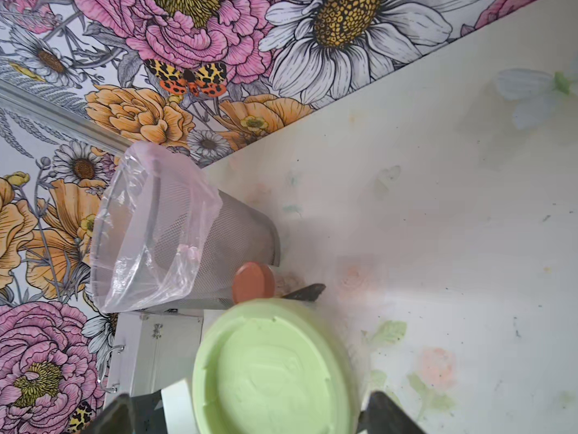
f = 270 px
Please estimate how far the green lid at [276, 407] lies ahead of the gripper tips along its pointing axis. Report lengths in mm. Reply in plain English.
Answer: Looking down the gripper's axis, the fingertips are behind the green lid at [276, 407] by 20 millimeters.
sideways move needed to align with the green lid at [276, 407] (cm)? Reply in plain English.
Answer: The left/right displacement of the green lid at [276, 407] relative to the tool tip is 1.2 centimeters right.
